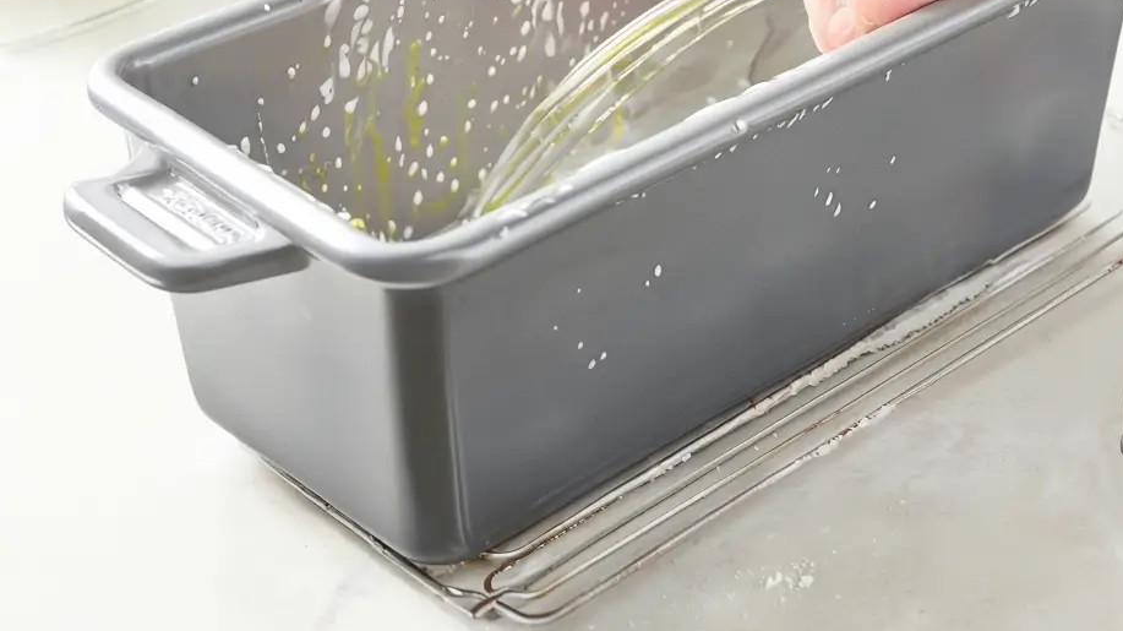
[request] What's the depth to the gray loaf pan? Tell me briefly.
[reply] 68.4 cm from the camera.
